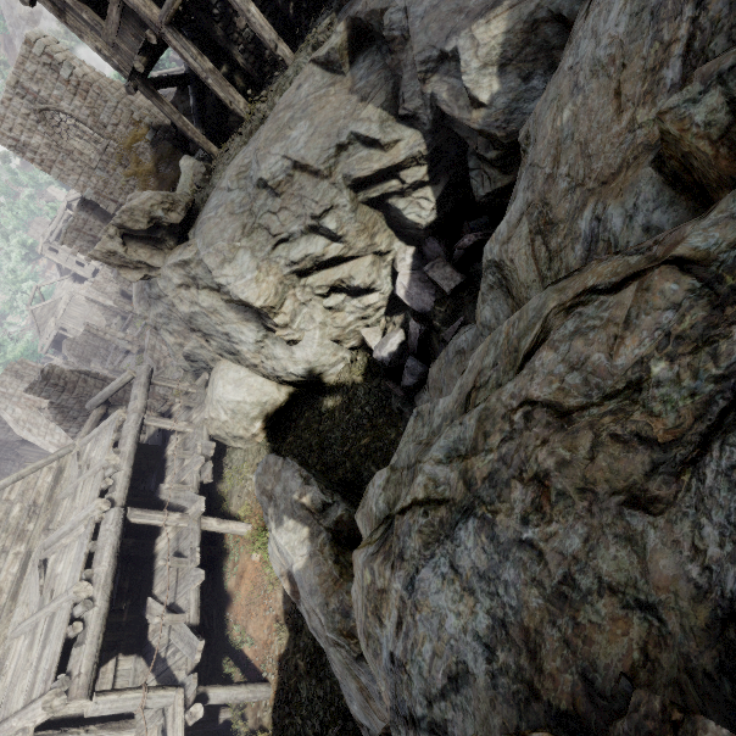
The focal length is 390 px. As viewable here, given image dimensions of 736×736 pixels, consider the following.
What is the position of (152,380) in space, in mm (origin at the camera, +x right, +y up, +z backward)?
(-8921, -545, -16268)

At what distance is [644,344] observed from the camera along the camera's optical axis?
6.14 feet

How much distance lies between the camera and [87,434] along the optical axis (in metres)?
15.1

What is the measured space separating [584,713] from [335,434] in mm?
10918

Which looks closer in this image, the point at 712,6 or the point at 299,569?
the point at 712,6

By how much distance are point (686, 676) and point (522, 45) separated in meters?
8.70

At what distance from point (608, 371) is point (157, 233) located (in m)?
14.5

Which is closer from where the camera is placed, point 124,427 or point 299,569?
point 299,569

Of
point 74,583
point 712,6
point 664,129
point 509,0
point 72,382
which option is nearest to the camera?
point 664,129

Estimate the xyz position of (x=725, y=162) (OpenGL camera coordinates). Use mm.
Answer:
(1945, 1114, -2122)

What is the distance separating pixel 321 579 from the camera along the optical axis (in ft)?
21.7

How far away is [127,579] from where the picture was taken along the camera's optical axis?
39.3 ft

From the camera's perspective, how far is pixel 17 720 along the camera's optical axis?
7.71 metres

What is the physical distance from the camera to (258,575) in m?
12.5

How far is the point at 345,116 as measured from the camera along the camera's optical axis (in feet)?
32.0

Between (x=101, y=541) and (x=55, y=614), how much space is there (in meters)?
1.74

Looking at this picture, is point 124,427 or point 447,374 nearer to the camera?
point 447,374

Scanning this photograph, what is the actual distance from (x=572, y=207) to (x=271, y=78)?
44.2 feet

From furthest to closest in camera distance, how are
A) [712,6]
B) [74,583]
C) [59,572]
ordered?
[59,572], [74,583], [712,6]

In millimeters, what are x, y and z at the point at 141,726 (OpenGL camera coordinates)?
(-5531, -8793, -9431)

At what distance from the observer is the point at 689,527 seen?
149 centimetres

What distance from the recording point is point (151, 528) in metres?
13.9

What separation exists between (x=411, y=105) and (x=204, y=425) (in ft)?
43.4
